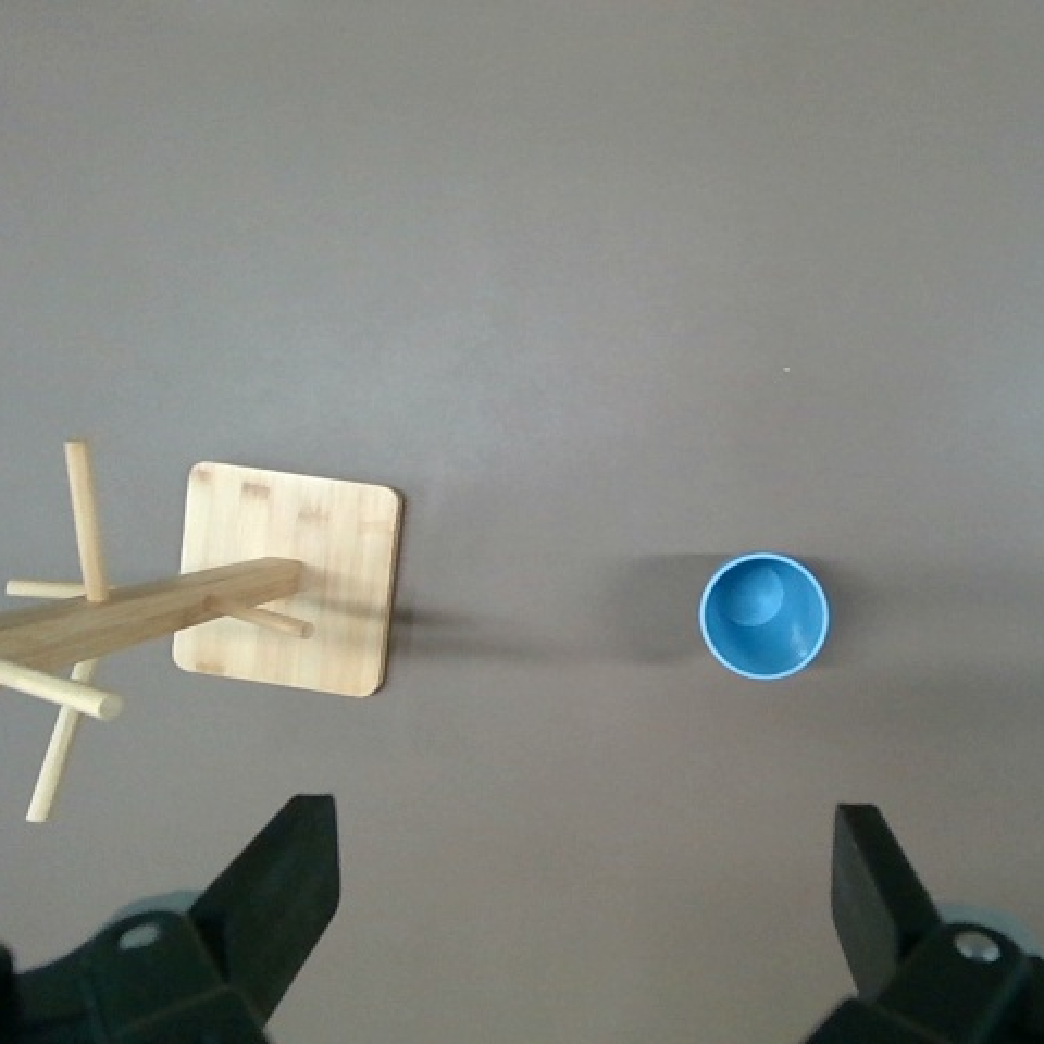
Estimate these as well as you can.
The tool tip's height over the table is 46.6 cm.
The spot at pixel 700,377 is 0.0 cm above the table.
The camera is 62.5 cm above the table.
